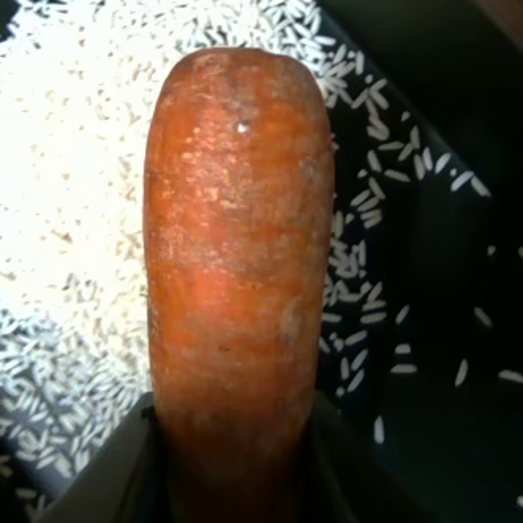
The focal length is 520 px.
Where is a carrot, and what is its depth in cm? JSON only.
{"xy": [240, 152], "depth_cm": 6.3}
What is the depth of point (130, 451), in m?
0.071
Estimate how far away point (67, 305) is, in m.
0.155
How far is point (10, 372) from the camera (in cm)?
15.7
